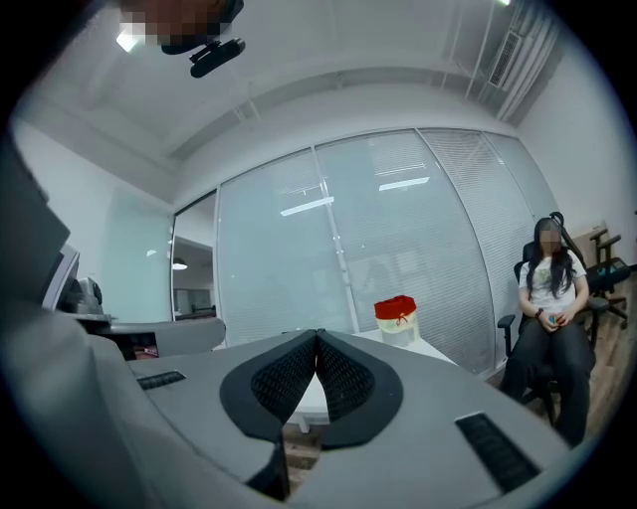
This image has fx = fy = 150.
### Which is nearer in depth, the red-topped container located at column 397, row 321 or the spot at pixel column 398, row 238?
red-topped container located at column 397, row 321

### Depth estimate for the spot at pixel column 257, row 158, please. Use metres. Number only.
1.315

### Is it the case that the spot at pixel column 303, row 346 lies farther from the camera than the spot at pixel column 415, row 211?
no

